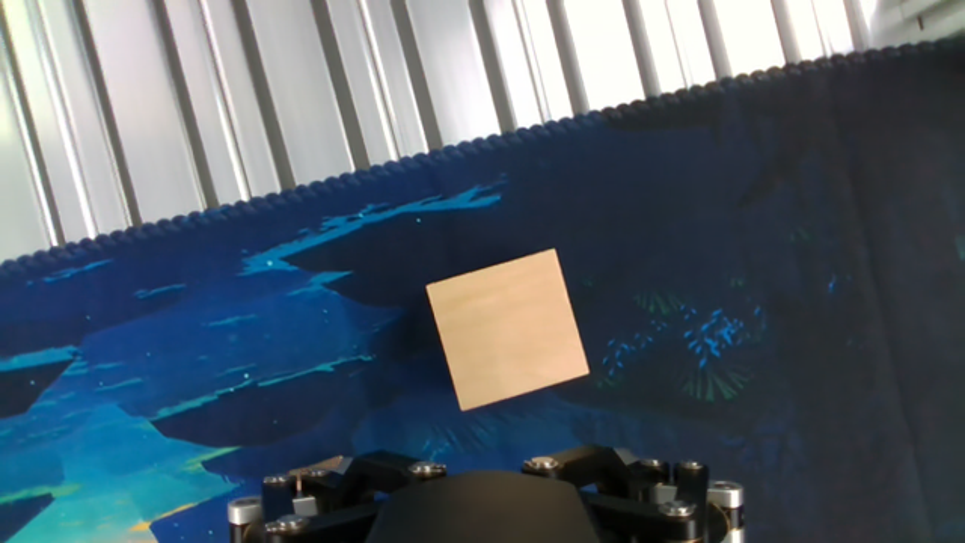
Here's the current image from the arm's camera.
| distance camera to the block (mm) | 305 |
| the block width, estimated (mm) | 60 |
